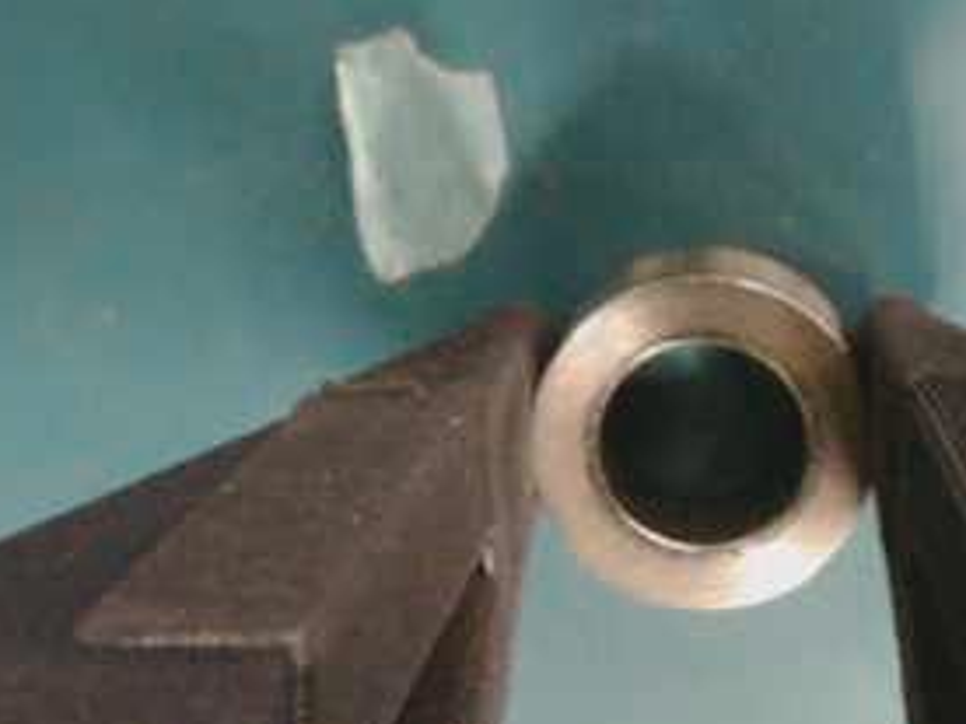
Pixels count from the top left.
Query: I'm curious how wide the tape scrap is. Give it in cm. Return JSON.
Result: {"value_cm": 1.2}
Query: The washer — depth (cm)? Return JSON.
Result: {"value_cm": 17.6}
Query: How long do you think the tape scrap is (cm)? Return JSON.
Result: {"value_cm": 1.8}
